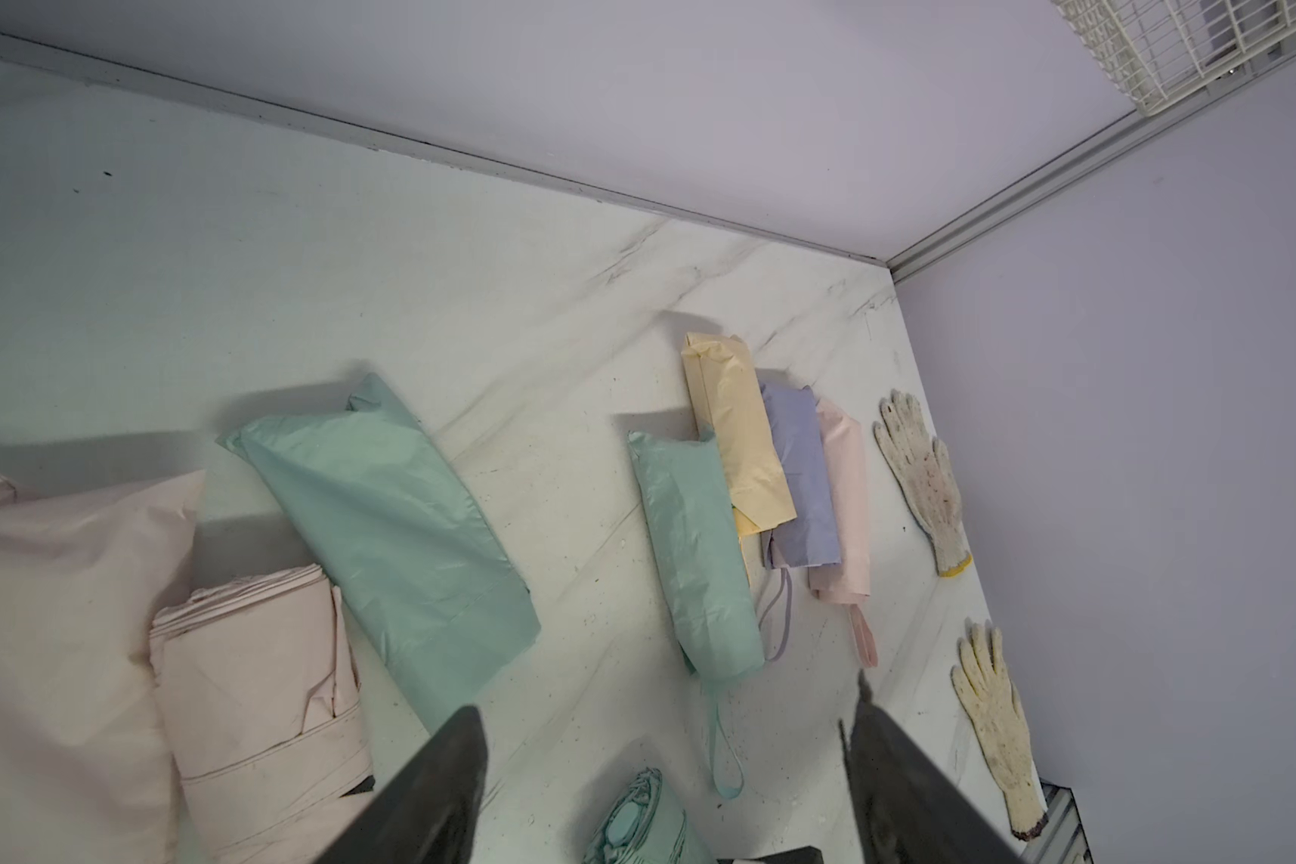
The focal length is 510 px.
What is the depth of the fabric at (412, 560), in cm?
26.1
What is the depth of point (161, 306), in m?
0.257
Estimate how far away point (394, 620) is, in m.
0.264
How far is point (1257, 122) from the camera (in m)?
0.516
